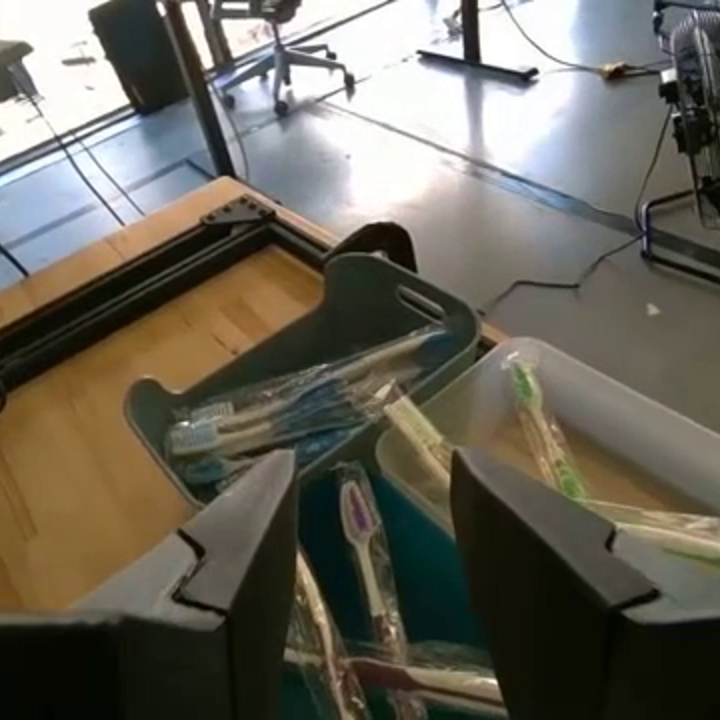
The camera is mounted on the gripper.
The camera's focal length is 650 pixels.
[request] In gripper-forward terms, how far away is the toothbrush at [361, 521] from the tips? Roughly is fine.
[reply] About 17 centimetres along the axis.
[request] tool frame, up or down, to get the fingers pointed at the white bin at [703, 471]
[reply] For pointing at the white bin at [703, 471], the required vertical shift in the gripper's frame is down.
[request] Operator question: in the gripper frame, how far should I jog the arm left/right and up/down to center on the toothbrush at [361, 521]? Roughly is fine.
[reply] Shift 1 centimetre to the right and 13 centimetres down.
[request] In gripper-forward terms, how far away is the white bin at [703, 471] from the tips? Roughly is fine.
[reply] About 19 centimetres along the axis.
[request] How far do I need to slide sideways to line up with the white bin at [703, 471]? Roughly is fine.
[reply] Best guess: 18 centimetres to the right.
